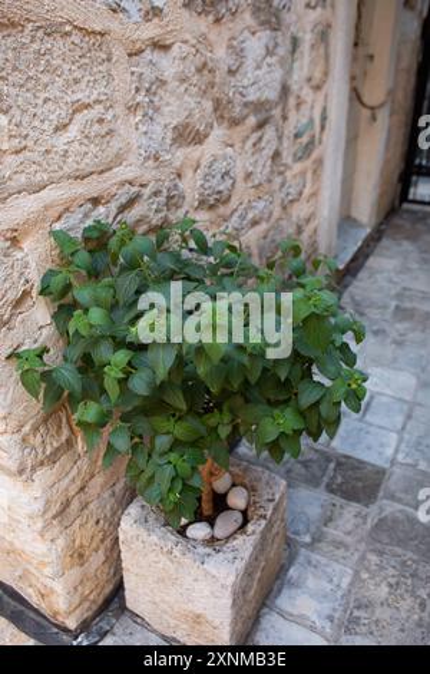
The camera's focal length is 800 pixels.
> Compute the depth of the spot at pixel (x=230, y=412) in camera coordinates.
Maybe 63.7 inches.
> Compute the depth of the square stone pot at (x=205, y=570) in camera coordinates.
Maybe 66.4 inches.
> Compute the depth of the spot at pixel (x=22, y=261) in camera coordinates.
Maybe 58.8 inches.
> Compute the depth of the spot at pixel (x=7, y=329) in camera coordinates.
Maybe 58.8 inches.
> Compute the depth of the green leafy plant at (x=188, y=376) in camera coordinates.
Maybe 61.5 inches.
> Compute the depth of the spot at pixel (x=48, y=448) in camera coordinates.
Maybe 64.5 inches.
